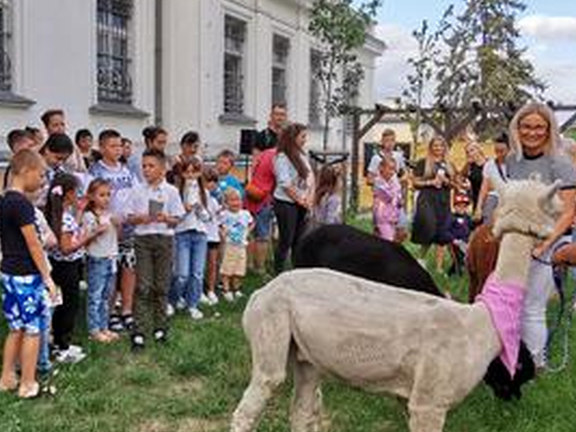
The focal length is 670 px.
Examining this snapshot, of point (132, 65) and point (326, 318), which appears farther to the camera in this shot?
point (132, 65)

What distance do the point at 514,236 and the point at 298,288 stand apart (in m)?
1.08

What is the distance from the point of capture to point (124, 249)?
6.44 meters

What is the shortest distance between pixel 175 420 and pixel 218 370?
3.09ft

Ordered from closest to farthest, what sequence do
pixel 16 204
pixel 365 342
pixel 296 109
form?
pixel 365 342
pixel 16 204
pixel 296 109

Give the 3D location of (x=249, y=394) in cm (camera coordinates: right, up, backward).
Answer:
(-22, -95, -358)

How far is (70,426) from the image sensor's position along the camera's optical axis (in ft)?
14.0

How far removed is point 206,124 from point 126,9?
11.1ft

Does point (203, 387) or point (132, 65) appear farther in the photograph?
point (132, 65)

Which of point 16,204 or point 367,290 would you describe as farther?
point 16,204

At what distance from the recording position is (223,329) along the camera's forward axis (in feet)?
21.3

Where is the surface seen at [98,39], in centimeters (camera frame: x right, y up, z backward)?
(-426, 392, -1449)

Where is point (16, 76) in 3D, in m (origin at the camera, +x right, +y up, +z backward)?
(-5.05, 2.57, -11.87)

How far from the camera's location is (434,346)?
10.6 ft

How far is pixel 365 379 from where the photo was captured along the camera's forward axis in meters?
3.41

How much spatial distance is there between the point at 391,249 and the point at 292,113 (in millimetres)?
16904

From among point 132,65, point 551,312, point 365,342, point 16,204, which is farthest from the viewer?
point 132,65

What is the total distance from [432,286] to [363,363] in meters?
2.09

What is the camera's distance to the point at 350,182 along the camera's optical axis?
17.3 m

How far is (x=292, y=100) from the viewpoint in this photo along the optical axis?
2191cm

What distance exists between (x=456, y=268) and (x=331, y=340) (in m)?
6.00

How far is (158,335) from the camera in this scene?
6141 millimetres

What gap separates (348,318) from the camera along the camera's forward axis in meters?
3.36
